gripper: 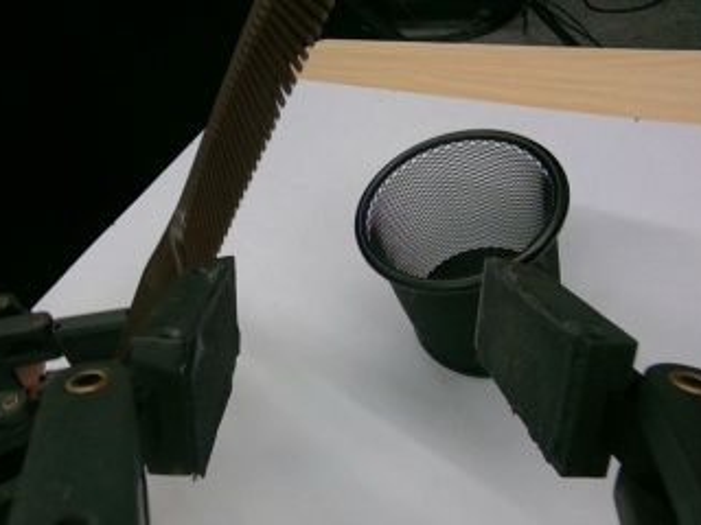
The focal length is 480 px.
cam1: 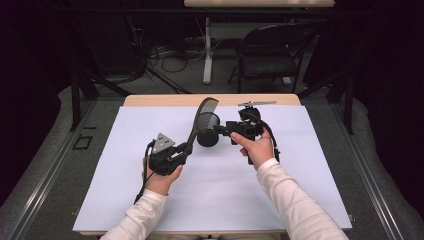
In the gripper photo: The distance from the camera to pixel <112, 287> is 42.1 centimeters.
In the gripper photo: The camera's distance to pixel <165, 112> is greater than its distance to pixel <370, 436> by 95.2 centimeters.
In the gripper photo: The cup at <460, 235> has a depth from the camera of 29.2 centimeters.
